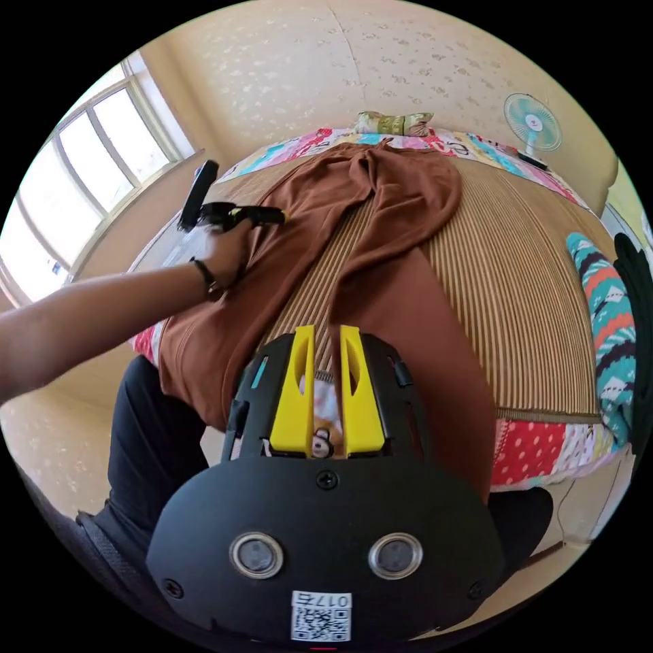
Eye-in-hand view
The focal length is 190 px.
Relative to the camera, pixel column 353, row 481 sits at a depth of 4.3 cm.
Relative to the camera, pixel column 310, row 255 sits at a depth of 22.4 cm.
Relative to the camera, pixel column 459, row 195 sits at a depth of 22.9 cm.
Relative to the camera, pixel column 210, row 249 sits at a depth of 20.3 cm.
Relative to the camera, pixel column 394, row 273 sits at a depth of 18.5 cm.
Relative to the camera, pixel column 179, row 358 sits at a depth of 19.6 cm.
